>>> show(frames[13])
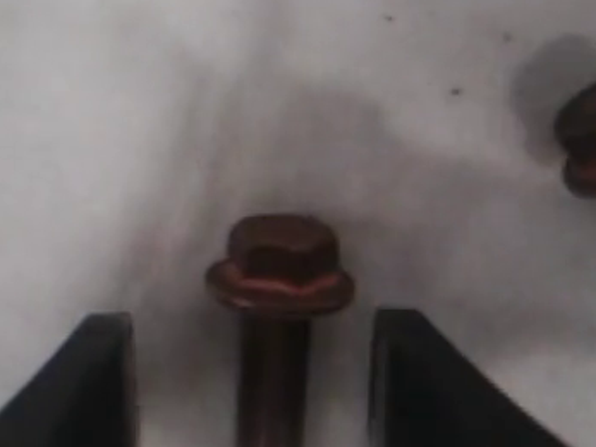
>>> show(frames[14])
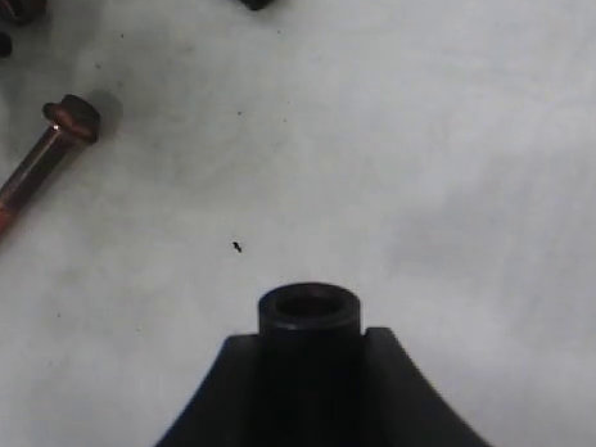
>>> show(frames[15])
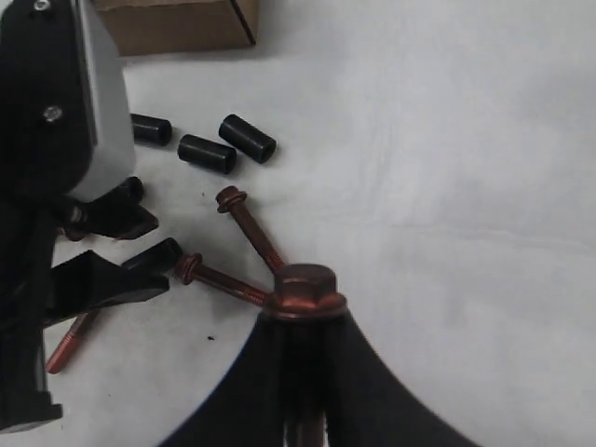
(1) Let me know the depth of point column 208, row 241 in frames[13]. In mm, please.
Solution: Somewhere near 125 mm.
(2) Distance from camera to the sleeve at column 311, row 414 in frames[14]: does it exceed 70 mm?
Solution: Yes.
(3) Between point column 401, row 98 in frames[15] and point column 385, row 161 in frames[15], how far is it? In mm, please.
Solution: Approximately 41 mm.
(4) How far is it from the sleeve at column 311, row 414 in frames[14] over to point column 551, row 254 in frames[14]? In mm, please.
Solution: Estimated: 118 mm.
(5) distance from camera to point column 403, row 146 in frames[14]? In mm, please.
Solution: Roughly 201 mm.
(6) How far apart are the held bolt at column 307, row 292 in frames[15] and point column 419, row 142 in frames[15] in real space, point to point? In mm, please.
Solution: Just about 193 mm.
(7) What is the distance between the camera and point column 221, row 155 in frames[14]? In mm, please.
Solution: About 214 mm from the camera.
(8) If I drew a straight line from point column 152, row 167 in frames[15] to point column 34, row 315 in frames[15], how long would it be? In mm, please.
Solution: 172 mm or so.
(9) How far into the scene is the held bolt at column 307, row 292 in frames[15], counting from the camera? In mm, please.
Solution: Estimated at 101 mm.
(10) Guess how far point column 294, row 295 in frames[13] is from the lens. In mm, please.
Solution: It's about 113 mm away.
